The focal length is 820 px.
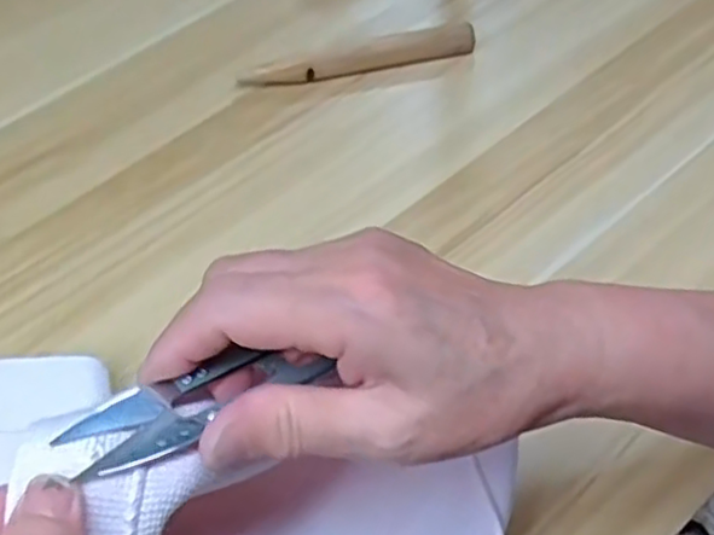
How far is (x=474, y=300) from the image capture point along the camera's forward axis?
0.785ft

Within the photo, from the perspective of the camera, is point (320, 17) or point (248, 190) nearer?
point (248, 190)

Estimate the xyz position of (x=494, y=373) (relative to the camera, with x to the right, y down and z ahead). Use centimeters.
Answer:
(3.9, 3.0, 23.0)

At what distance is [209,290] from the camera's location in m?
0.23

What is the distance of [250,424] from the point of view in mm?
226

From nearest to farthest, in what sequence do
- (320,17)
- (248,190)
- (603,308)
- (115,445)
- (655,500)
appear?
(115,445) → (603,308) → (655,500) → (248,190) → (320,17)

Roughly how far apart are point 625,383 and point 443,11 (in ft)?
1.36

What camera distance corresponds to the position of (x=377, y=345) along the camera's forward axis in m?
0.22

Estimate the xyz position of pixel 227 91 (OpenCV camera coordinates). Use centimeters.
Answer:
(-8.4, -11.5, 54.1)

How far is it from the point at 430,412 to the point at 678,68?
429 mm

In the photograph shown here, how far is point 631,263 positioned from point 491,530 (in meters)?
0.23

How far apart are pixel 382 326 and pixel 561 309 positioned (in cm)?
6.5

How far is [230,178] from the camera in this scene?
1.648ft

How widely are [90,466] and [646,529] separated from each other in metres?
0.29

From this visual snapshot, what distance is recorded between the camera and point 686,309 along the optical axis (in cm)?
27.1

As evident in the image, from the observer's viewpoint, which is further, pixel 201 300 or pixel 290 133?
pixel 290 133

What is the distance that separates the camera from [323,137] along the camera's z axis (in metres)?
0.53

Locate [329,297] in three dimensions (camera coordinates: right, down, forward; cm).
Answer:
(-0.7, 0.8, 22.2)

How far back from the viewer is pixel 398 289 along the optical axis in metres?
0.23

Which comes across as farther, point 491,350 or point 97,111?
point 97,111

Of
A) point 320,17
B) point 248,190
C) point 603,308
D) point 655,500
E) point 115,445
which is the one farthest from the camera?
point 320,17

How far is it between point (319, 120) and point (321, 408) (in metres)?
0.33

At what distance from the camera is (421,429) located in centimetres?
22.7
